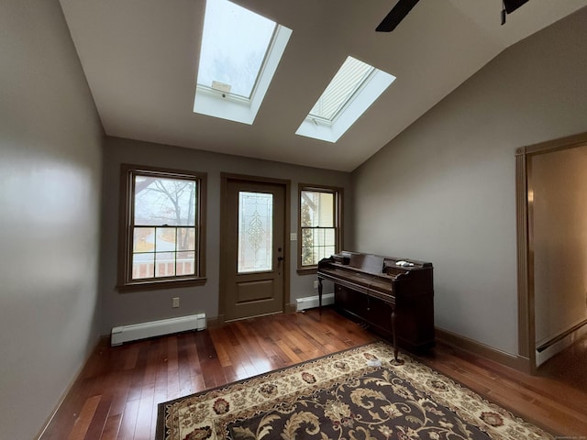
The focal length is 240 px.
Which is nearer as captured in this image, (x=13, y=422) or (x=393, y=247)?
(x=13, y=422)

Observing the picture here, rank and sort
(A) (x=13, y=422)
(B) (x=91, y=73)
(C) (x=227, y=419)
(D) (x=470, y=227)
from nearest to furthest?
(A) (x=13, y=422), (C) (x=227, y=419), (B) (x=91, y=73), (D) (x=470, y=227)

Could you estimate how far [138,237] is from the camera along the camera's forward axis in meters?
2.94

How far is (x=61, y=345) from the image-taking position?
1733mm

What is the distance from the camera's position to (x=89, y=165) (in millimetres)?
2250

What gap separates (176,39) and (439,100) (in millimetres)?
2898

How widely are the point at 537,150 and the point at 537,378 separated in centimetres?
205

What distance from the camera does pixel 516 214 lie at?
7.50 ft

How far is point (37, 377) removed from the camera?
139cm

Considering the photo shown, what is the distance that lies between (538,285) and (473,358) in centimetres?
99

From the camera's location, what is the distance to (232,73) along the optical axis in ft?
8.43

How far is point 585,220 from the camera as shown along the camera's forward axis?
3035mm

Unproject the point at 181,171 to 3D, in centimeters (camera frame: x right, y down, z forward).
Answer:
(-145, -62, 309)

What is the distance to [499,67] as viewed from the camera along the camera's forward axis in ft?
7.95

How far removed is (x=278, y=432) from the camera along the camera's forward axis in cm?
158

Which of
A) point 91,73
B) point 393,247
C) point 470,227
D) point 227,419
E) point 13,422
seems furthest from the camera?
point 393,247

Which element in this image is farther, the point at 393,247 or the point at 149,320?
the point at 393,247

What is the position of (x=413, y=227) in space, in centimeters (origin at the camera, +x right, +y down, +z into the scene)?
(165, 11, 330)

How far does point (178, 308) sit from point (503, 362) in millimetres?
3621

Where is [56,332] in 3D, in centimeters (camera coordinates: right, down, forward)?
(-162, 77, 163)

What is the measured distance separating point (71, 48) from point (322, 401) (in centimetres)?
326

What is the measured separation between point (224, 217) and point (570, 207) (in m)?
4.26
